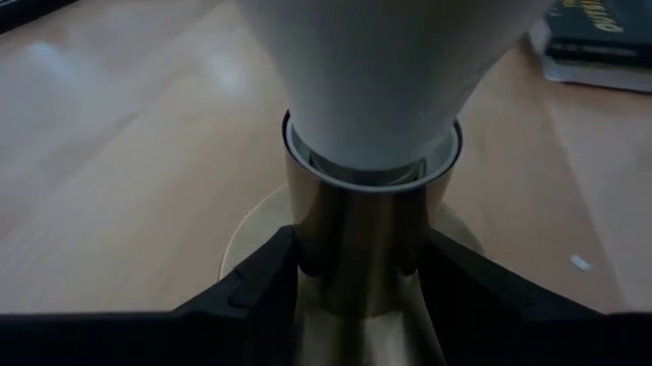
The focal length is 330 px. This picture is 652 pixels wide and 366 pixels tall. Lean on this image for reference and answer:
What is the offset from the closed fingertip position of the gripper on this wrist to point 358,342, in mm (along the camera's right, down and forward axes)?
(0, 35, 2)

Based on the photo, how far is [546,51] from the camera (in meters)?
0.240

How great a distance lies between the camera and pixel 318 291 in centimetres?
10.8

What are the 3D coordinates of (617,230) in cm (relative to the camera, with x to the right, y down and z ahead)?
(13.3, 2.1, 15.0)

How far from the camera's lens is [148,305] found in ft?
0.431

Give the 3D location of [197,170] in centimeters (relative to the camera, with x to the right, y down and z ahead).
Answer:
(-7.3, -0.8, 18.2)

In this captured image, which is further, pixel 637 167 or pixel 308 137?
pixel 637 167

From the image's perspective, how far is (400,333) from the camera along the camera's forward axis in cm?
11.4

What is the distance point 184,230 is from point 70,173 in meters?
0.085

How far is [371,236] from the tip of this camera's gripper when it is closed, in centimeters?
3.3

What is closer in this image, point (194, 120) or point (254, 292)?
point (254, 292)

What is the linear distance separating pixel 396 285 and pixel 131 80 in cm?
25.2

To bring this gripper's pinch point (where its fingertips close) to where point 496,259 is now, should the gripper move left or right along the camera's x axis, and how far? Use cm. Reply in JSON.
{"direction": "right", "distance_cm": 6.2}

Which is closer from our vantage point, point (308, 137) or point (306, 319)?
point (308, 137)

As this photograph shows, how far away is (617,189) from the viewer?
16.7 cm

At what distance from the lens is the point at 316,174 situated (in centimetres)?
6.9

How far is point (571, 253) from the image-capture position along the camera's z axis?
0.142 m

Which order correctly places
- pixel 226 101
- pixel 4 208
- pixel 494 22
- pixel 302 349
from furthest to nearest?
pixel 226 101
pixel 4 208
pixel 302 349
pixel 494 22

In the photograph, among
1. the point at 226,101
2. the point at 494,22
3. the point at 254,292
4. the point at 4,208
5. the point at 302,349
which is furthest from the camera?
the point at 226,101

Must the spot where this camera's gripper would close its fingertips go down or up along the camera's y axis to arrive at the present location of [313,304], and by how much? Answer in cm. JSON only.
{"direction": "down", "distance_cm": 2.4}

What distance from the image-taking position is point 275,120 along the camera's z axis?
0.212m

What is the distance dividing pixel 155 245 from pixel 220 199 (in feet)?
0.119

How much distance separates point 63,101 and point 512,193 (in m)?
0.296

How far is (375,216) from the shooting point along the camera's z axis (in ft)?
0.233

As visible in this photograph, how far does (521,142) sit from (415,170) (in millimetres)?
157

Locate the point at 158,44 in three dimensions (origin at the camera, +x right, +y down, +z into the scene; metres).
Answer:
(-0.153, -0.127, 0.294)
